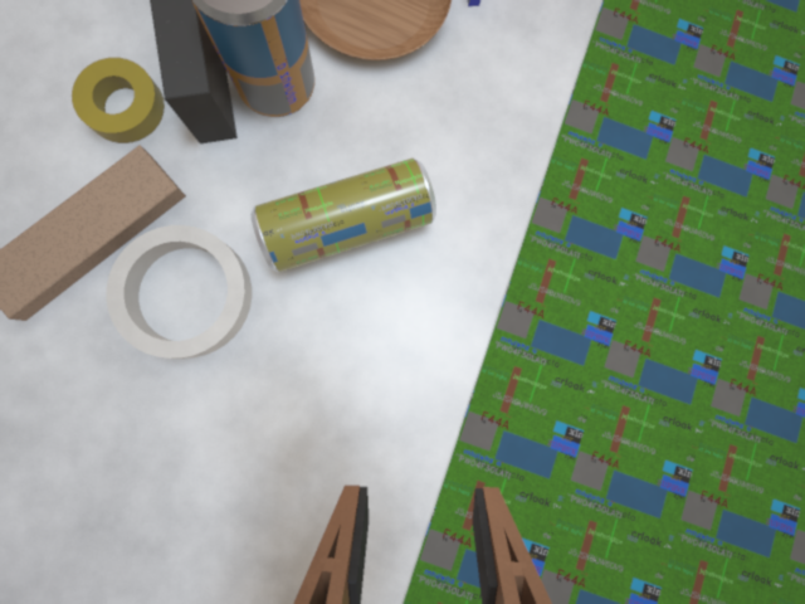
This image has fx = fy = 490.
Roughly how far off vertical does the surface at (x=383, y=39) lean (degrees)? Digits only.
90

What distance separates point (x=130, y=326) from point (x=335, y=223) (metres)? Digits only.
0.171

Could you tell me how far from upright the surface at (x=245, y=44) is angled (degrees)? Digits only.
0

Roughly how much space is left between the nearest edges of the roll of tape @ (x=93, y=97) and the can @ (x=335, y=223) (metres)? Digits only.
0.117

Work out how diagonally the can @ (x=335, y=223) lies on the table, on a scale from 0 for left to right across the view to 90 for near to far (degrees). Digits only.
19

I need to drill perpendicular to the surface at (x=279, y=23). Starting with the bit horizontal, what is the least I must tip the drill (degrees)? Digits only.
0

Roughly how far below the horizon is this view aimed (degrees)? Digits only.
82

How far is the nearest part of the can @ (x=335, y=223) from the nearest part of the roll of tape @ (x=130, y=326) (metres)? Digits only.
0.021

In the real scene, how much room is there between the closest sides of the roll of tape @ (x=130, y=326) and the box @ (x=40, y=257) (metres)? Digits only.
0.013

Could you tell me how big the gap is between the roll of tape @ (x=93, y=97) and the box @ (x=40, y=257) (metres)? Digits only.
0.015

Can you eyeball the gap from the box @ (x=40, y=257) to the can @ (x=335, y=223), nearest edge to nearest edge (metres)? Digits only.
0.064

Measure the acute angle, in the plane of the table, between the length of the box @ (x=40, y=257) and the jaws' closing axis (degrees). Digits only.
42

